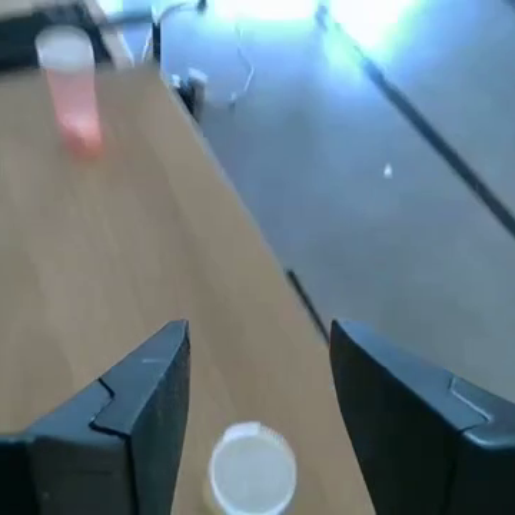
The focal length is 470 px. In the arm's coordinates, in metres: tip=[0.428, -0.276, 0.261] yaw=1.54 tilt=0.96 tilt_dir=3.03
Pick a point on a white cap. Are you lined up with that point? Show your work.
White cap: pixel (251, 465)
Going straight down, the gripper lands at: (219, 445)
Gap right in the picture ≈ 0.003 m
Gap up in the picture ≈ -0.020 m
Picture right, in the arm's axes = (cos(yaw), sin(yaw)) = (cos(1.54), sin(1.54)) = (0.031, 1.000)
Picture up, in the arm's axes = (-sin(yaw), cos(yaw)) = (-1.000, 0.031)
Move = gap right × picture right + gap up × picture up = 0.003 × (0.031, 1.000) + (-0.020) × (-1.000, 0.031) = (0.020, 0.002) m
Target = tip + move = (0.428, -0.276) + (0.020, 0.002) = (0.448, -0.274) m
Distance to move = √(0.020² + 0.002²) = 0.02010 m
Lined up (within 0.02 m)? 0.02010 ≥ 0.02, so no
